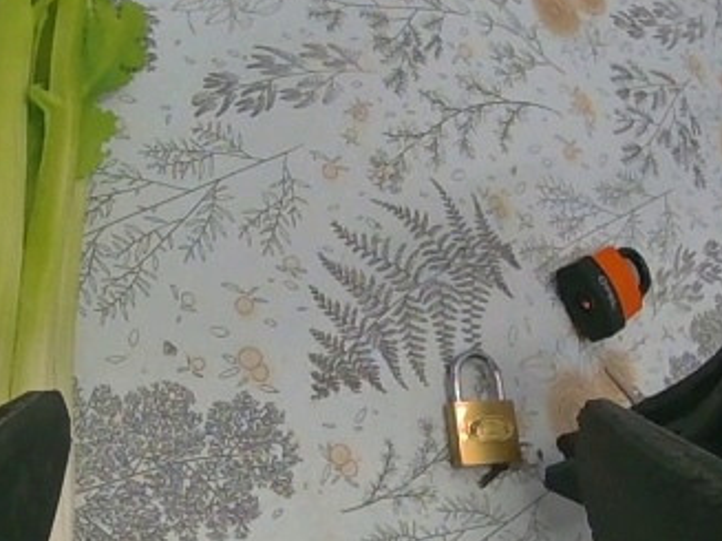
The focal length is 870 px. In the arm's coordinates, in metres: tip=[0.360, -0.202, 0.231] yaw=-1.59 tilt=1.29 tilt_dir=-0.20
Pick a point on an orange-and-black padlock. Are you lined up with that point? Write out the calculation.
Orange-and-black padlock: pixel (601, 290)
Spot straight below the gripper: (30, 532)
Offset right in the picture: about 0.278 m
Offset up in the picture: about 0.141 m
Picture right, in the arm's axes = (cos(yaw), sin(yaw)) = (cos(-1.59), sin(-1.59)) = (-0.019, -1.000)
Picture up, in the arm's axes = (-sin(yaw), cos(yaw)) = (1.000, -0.019)
Move = offset right * picture right + offset up * picture up = 0.278 * (-0.019, -1.000) + 0.141 * (1.000, -0.019) = (0.136, -0.281) m
New position = tip + move = (0.360, -0.202) + (0.136, -0.281) = (0.496, -0.483) m
Length of the move = sqrt(0.136^2 + (-0.281)^2) = 0.312 m
Lined up (within 0.02 m)? 0.312 >= 0.02, so no
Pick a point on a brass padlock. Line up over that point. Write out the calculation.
Brass padlock: pixel (484, 436)
Spot straight below the gripper: (30, 532)
Offset right in the picture: about 0.203 m
Offset up in the picture: about 0.056 m
Picture right, in the arm's axes = (cos(yaw), sin(yaw)) = (cos(-1.59), sin(-1.59)) = (-0.019, -1.000)
Picture up, in the arm's axes = (-sin(yaw), cos(yaw)) = (1.000, -0.019)
Move = offset right * picture right + offset up * picture up = 0.203 * (-0.019, -1.000) + 0.056 * (1.000, -0.019) = (0.052, -0.204) m
New position = tip + move = (0.360, -0.202) + (0.052, -0.204) = (0.412, -0.406) m
Length of the move = sqrt(0.052^2 + (-0.204)^2) = 0.211 m
Lined up already (within 0.02 m)? 0.211 >= 0.02, so no
